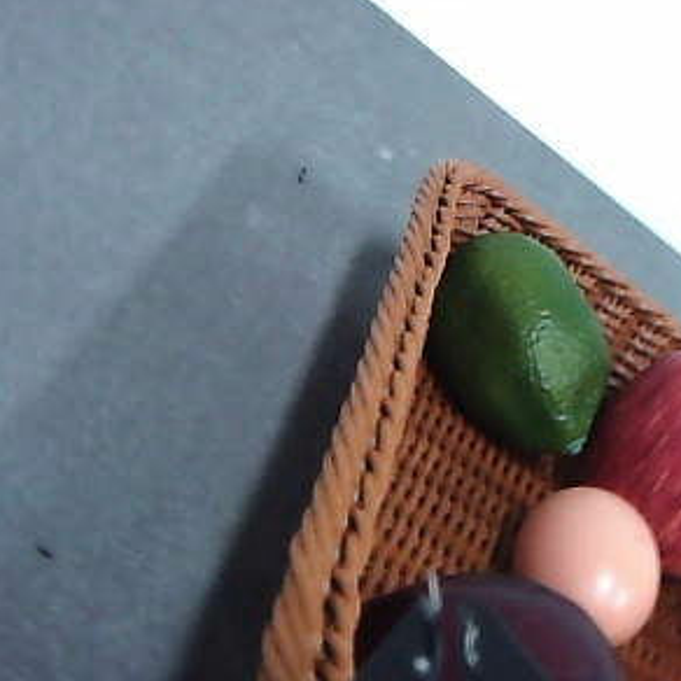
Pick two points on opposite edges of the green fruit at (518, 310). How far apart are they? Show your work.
Real span ≈ 7.7 cm
Opposite edges: (518, 234), (518, 448)
Span in pixels = 448 − 234 = 214 px
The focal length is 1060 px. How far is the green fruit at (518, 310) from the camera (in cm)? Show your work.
Depth = focal length × real span / span in pixels = 1060 × 7.7 / 214 = 38.1 cm
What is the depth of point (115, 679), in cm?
23.2
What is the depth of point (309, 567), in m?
0.206
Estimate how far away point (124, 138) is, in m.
0.382
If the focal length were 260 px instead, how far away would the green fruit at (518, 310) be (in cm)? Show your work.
Depth = focal length × real span / span in pixels = 260 × 7.7 / 214 = 9.4 cm
